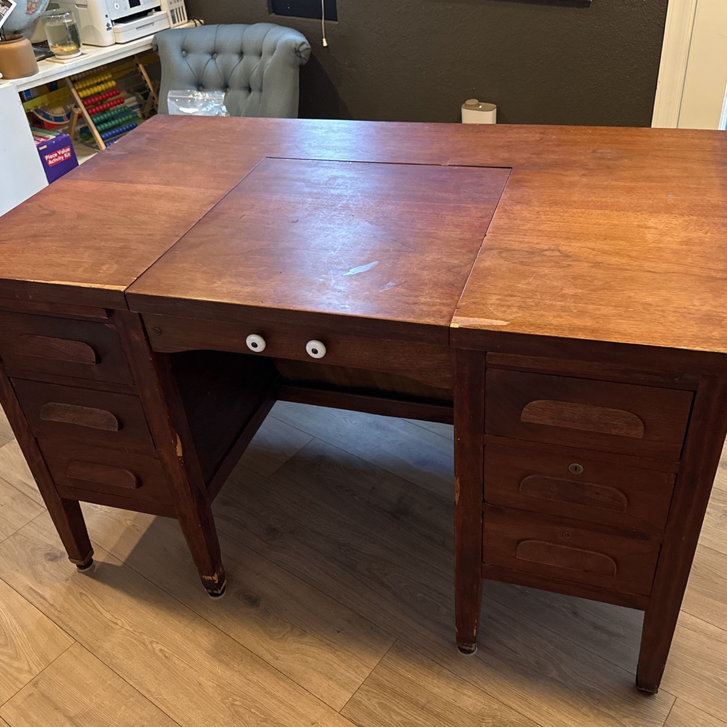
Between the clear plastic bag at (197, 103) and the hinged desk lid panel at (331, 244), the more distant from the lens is the clear plastic bag.
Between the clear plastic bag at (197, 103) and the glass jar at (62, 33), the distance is 0.44m.
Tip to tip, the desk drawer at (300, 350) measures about 0.55m.
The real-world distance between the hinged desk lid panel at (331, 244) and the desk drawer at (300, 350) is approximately 0.22m.
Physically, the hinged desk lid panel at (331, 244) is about 0.69m in length.
